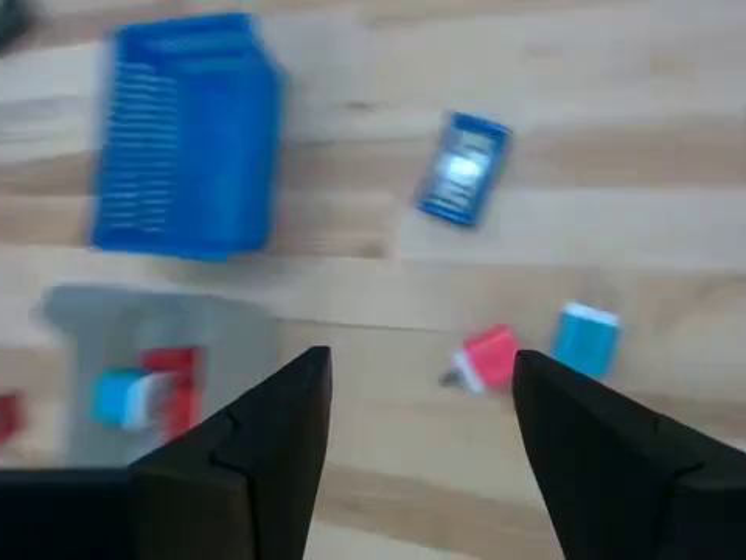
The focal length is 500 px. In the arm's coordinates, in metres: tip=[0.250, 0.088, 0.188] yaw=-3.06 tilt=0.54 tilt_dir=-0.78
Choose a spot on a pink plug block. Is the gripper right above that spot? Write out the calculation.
Pink plug block: pixel (485, 357)
Going straight down, the gripper lands at: (520, 328)
Offset right in the picture ≈ -0.016 m
Offset up in the picture ≈ -0.015 m
Picture right, in the arm's axes = (cos(yaw), sin(yaw)) = (cos(-3.06), sin(-3.06)) = (-0.997, -0.082)
Picture up, in the arm's axes = (-sin(yaw), cos(yaw)) = (0.082, -0.997)
Move = offset right × picture right + offset up × picture up = -0.016 × (-0.997, -0.082) + (-0.015) × (0.082, -0.997) = (0.015, 0.016) m
Target = tip + move = (0.250, 0.088) + (0.015, 0.016) = (0.265, 0.104) m
Distance to move = √(0.015² + 0.016²) = 0.022 m
Lined up (within 0.02 m)? 0.022 ≥ 0.02, so no
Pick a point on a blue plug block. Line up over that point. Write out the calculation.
Blue plug block: pixel (585, 339)
Going straight down, the gripper lands at: (520, 328)
Offset right in the picture ≈ 0.035 m
Offset up in the picture ≈ -0.005 m
Picture right, in the arm's axes = (cos(yaw), sin(yaw)) = (cos(-3.06), sin(-3.06)) = (-0.997, -0.082)
Picture up, in the arm's axes = (-sin(yaw), cos(yaw)) = (0.082, -0.997)
Move = offset right × picture right + offset up × picture up = 0.035 × (-0.997, -0.082) + (-0.005) × (0.082, -0.997) = (-0.035, 0.002) m
Target = tip + move = (0.250, 0.088) + (-0.035, 0.002) = (0.215, 0.090) m
Distance to move = √((-0.035)² + 0.002²) = 0.035 m
Lined up to begin with (within 0.02 m)? 0.035 ≥ 0.02, so no
